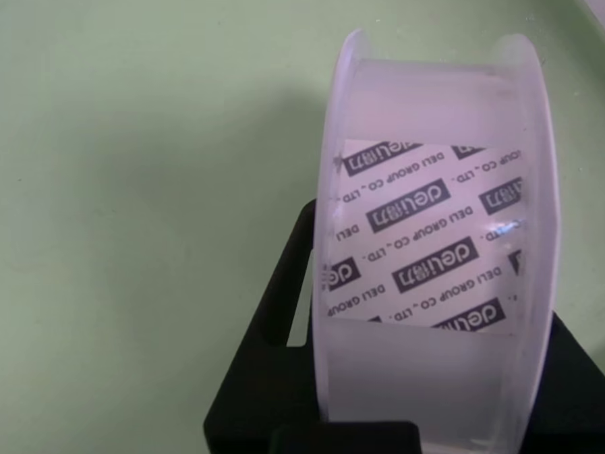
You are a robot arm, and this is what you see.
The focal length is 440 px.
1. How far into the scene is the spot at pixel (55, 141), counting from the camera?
I'd estimate 0.188 m.
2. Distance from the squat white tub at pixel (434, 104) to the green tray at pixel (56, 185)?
Roughly 0.163 m.
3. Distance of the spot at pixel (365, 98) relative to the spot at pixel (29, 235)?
Roughly 0.163 m in a straight line.
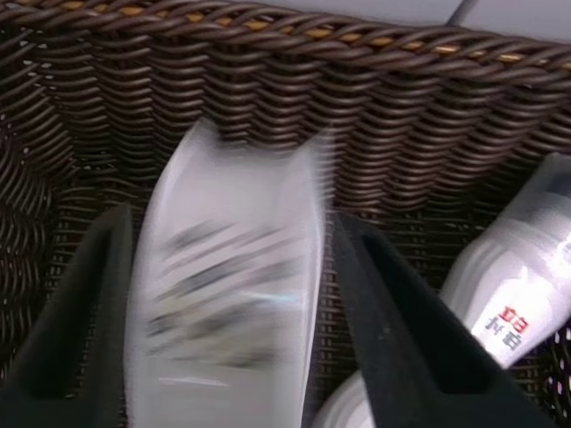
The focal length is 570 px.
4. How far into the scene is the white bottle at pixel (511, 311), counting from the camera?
I'd estimate 0.237 m.
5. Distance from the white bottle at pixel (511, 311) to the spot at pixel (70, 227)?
Roughly 0.193 m.
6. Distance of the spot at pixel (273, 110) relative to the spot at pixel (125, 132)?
Roughly 0.067 m in a straight line.
